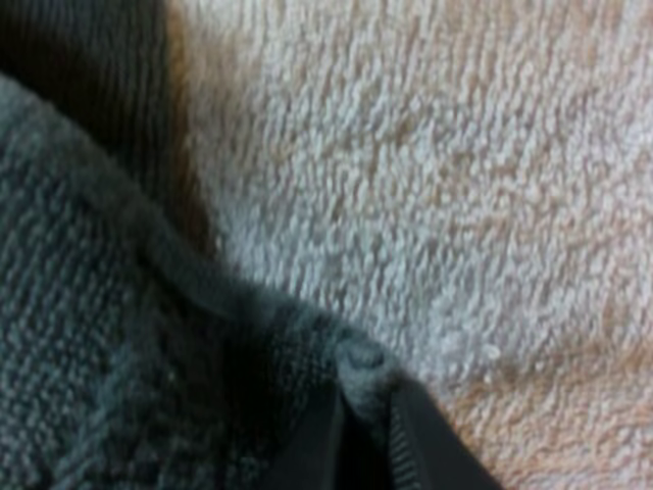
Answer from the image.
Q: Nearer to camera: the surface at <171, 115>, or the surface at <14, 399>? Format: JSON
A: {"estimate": "surface at <14, 399>"}
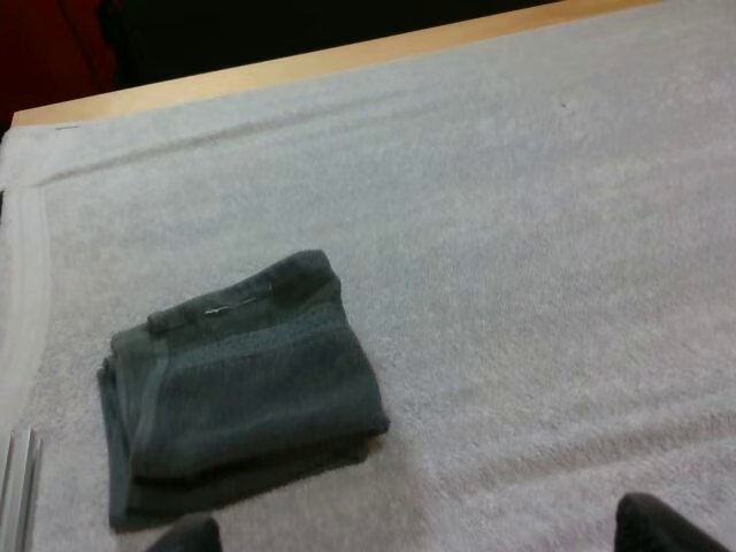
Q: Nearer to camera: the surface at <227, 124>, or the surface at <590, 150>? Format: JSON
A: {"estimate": "surface at <590, 150>"}
